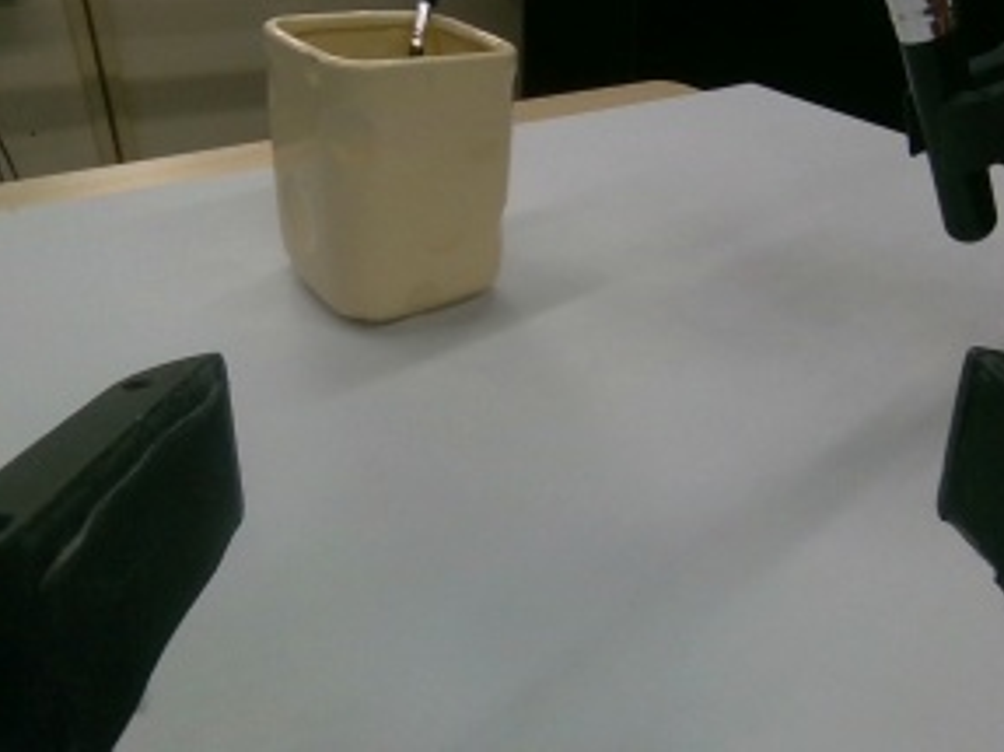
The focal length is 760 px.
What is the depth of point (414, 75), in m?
0.262
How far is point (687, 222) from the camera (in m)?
0.432
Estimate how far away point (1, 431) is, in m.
0.248
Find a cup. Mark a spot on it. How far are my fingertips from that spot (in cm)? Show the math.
Where the fingertips would meet: at (584, 375), depth: about 11.2 cm
Cup: at (393, 124), depth: about 26.6 cm
Forward = object depth - fingertip depth = 26.6 - 11.2 = 15.4 cm
Right of the fingertips: about -5.2 cm
Down from the fingertips: about -7.9 cm
Straight-line distance = sqrt(forward^2 + right^2 + down^2) = sqrt(15.4^2 + (-5.2)^2 + (-7.9)^2) = 18.1 cm
